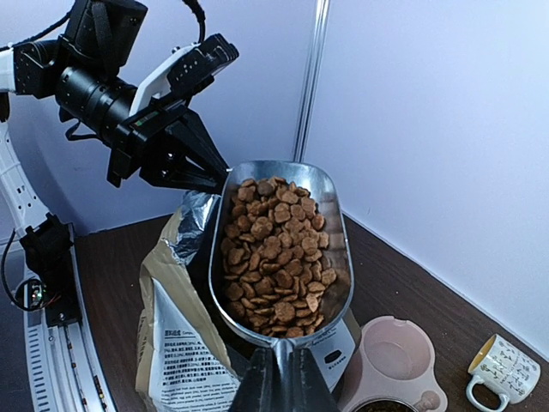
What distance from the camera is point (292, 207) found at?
0.483 ft

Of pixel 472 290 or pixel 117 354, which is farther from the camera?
pixel 472 290

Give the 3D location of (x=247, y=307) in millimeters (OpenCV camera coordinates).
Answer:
(-13, 41, 111)

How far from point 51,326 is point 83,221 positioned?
32.7 cm

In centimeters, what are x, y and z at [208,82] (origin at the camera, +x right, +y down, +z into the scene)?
(-5.6, -9.5, 21.0)

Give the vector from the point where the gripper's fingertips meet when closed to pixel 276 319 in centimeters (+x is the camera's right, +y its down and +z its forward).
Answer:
(-0.3, -0.9, 1.6)

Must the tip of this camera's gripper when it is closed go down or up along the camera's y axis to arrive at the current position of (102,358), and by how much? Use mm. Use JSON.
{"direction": "down", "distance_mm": 187}

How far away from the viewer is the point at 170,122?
21.9 centimetres

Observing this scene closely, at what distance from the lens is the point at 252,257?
12.8cm

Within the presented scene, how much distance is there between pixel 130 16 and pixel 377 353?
566 mm

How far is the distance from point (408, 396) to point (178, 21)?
82.6cm

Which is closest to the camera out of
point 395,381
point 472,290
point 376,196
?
point 395,381

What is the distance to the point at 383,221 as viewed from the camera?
77.4cm

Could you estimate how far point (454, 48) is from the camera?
0.512m

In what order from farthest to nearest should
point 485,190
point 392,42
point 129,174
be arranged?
1. point 392,42
2. point 485,190
3. point 129,174

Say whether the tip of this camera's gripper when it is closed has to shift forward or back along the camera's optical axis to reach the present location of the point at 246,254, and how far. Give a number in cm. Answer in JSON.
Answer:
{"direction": "forward", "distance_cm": 3.6}

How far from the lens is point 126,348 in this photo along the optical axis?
380mm

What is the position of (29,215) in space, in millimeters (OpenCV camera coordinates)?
(-400, 18, 347)

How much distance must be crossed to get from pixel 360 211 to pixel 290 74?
0.461 metres

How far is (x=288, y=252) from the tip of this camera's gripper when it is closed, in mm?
49

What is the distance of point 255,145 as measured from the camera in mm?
870

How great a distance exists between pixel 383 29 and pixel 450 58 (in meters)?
0.205

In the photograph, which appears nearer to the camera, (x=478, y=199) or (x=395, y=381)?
(x=395, y=381)

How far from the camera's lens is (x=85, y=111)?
21.3cm

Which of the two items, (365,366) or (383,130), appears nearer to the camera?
(365,366)

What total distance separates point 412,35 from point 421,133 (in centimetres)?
25.0

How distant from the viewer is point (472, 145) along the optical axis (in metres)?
0.540
